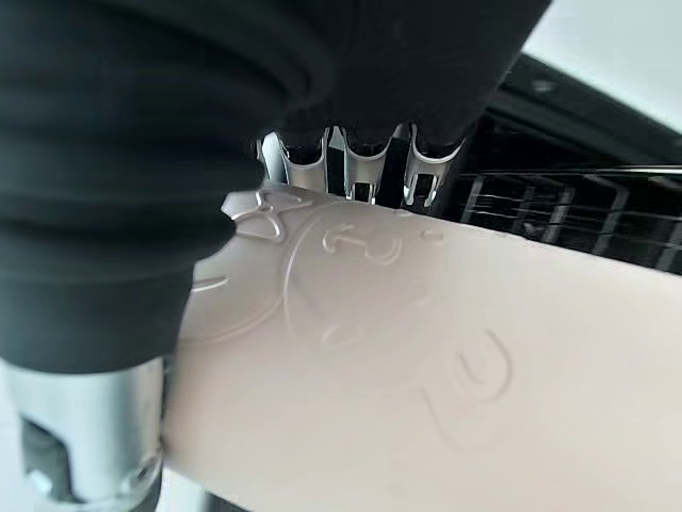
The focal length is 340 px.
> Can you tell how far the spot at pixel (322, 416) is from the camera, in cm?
About 8.7 cm.
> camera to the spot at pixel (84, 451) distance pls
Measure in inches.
About 2.6 in.
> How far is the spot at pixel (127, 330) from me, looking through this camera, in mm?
About 63 mm.
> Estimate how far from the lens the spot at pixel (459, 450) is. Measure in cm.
About 8.1 cm.
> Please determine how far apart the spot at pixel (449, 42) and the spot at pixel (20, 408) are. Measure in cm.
About 10.4 cm.
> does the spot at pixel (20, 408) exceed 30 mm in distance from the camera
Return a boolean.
True
